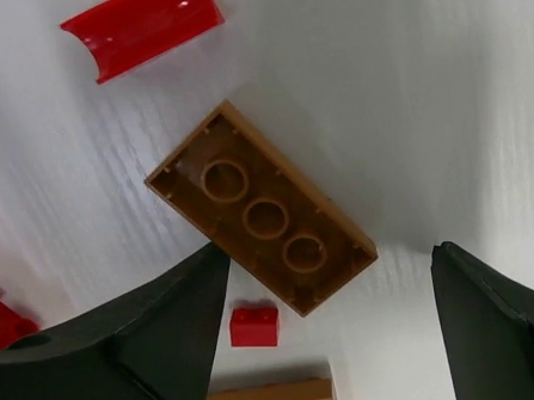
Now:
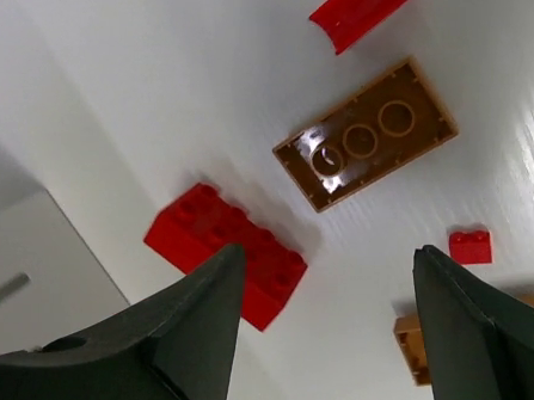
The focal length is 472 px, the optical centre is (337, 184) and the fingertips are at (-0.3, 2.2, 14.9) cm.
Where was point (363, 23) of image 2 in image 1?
[146, 47]
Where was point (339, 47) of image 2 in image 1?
[108, 71]
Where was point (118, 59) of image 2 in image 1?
out of view
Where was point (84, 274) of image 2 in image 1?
out of view
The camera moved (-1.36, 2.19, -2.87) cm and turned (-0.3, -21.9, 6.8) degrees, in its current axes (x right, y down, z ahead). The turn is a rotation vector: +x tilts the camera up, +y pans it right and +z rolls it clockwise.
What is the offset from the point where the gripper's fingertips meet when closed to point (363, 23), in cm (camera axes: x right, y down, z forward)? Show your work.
In image 1: (146, 47)
Lens distortion: small
Without the rotation = (146, 47) rotated by (0.3, 21.9, -6.8) degrees = (322, 67)
Disparity in y = 67 - 23 = 44 px
Pixels from centre = 67 - 184 = -117 px
Depth = (focal length * move down - pixels from centre * move ahead) / disparity = (472 * 2.19 - (-117) * (-2.87)) / 44 = (1033.68 - 335.79) / 44 = 697.89 / 44 = 15.9 cm
Right of the camera = (x - centre x) * depth / focal length = (363 - 337) * 15.9 / 472 = 0.9 cm
Down from the camera = (y - centre y) * depth / focal length = (23 - 184) * 15.9 / 472 = -5.4 cm
Offset = (right, down, depth) - fingertips = (0.9, -5.4, 15.9) - (-0.3, 2.2, 14.9) = (1.2, -7.6, 1.0) cm
Between the fingers? no
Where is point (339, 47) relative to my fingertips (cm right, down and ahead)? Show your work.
In image 1: (108, 71)
Lens distortion: small
Without the rotation = (108, 71) rotated by (0.3, 21.9, -6.8) degrees = (293, 95)
Disparity in y = 95 - 47 = 48 px
Pixels from centre = 95 - 184 = -89 px
Depth = (focal length * move down - pixels from centre * move ahead) / disparity = (472 * 2.19 - (-89) * (-2.87)) / 48 = (1033.68 - 255.43) / 48 = 778.25 / 48 = 16.2 cm
Right of the camera = (x - centre x) * depth / focal length = (339 - 337) * 16.2 / 472 = 0.1 cm
Down from the camera = (y - centre y) * depth / focal length = (47 - 184) * 16.2 / 472 = -4.7 cm
Offset = (right, down, depth) - fingertips = (0.1, -4.7, 16.2) - (-0.3, 2.2, 14.9) = (0.4, -6.9, 1.3) cm
Between the fingers? no
